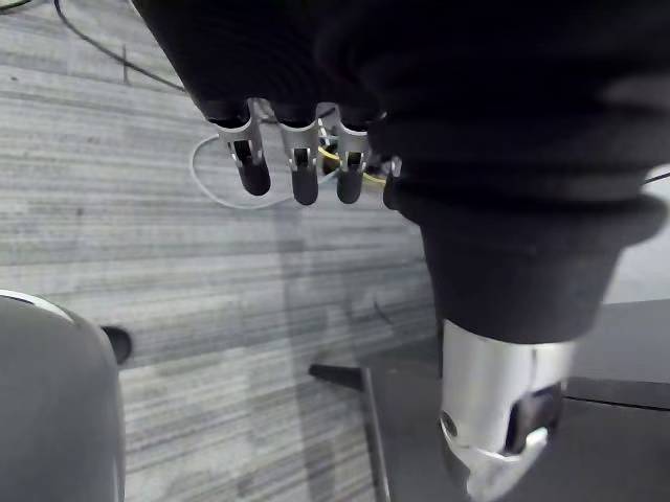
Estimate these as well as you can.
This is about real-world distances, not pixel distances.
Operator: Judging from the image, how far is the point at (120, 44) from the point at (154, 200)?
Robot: 31.9 cm.
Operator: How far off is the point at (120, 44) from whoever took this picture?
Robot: 60.4 cm.
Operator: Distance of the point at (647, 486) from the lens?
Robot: 18.6 cm.
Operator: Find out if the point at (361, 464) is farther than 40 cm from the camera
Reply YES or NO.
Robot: YES.
